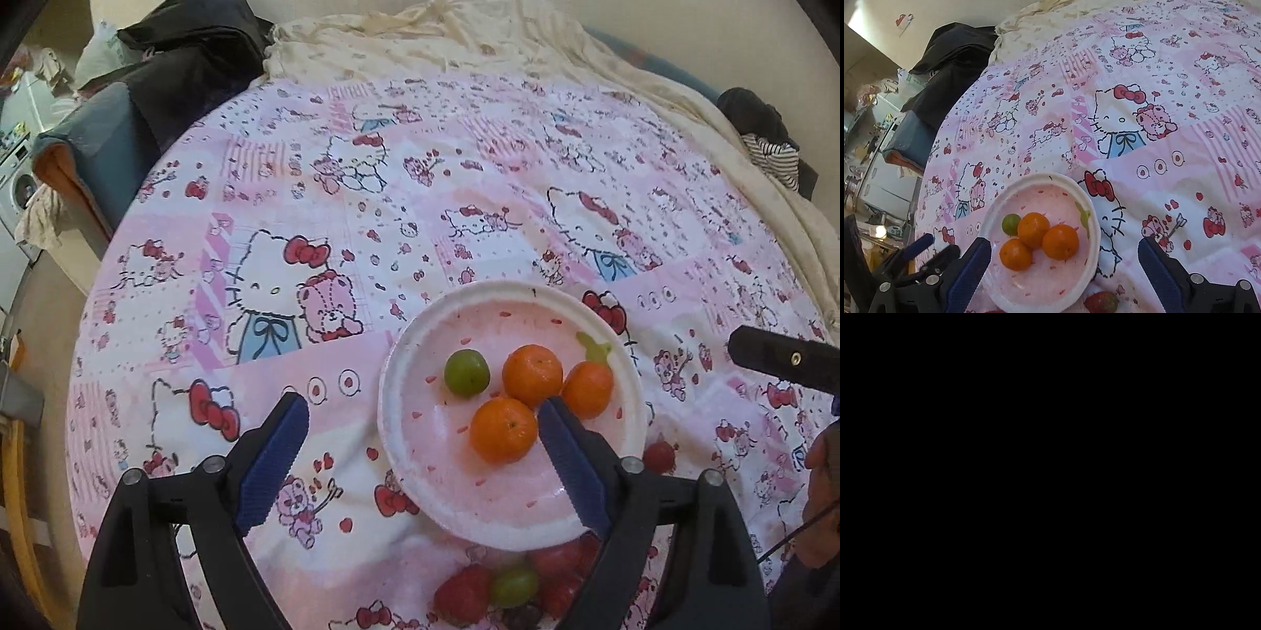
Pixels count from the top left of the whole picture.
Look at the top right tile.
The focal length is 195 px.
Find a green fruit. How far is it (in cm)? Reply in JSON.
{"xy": [1010, 224], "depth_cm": 26.5}
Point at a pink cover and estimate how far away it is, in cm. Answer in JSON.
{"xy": [1198, 165], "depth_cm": 17.0}
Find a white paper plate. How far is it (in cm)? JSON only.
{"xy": [1087, 265], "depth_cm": 19.6}
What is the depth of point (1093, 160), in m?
0.237
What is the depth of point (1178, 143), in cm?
19.2
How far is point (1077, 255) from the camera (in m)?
0.222
